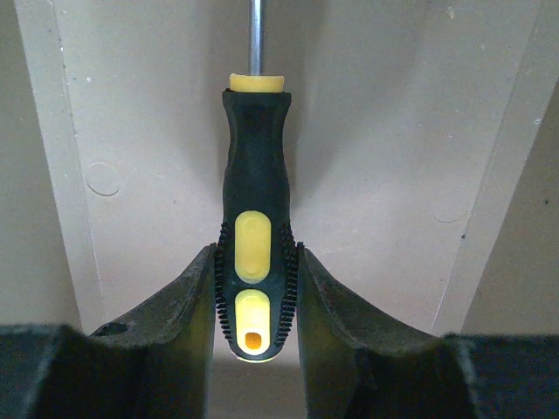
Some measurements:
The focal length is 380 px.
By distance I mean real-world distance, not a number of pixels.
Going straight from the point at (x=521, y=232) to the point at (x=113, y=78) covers 169 mm.
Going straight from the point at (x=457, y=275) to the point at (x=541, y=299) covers 42 mm.
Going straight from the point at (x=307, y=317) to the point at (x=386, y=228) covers 101 mm.
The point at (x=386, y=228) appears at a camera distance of 170 mm.
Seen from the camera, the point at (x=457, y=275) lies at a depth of 178 mm.
